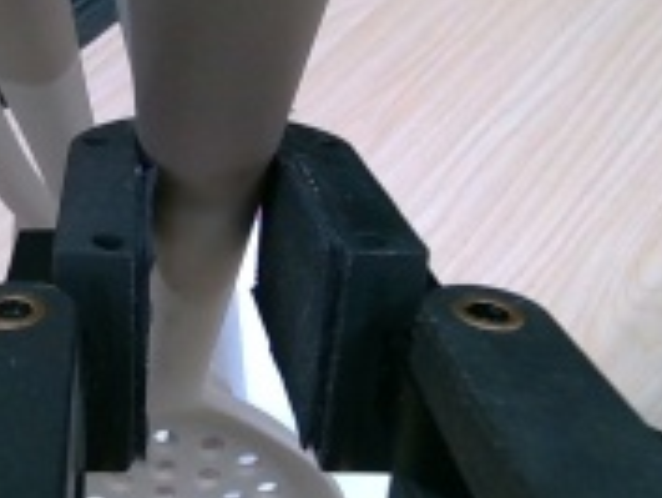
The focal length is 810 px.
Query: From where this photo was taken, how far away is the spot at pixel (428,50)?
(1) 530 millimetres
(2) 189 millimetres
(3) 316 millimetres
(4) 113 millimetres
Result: 1
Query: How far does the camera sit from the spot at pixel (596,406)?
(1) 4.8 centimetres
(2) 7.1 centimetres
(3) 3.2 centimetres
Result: 2
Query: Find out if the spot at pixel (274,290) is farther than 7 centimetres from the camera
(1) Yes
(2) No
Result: 1
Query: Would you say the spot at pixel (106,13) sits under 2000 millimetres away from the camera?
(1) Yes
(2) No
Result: 1
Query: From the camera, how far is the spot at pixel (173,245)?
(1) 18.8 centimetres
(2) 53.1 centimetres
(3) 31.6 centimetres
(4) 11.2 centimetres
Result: 4
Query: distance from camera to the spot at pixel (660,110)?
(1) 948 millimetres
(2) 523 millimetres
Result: 2
